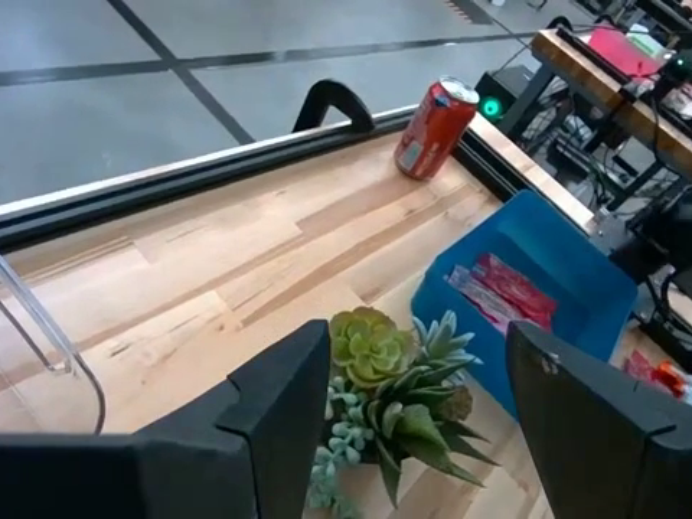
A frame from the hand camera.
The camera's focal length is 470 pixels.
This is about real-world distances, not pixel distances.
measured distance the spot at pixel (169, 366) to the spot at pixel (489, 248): 0.401 meters
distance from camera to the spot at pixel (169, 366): 0.344 meters
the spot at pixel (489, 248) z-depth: 0.583 meters
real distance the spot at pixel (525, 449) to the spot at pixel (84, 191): 0.438 meters
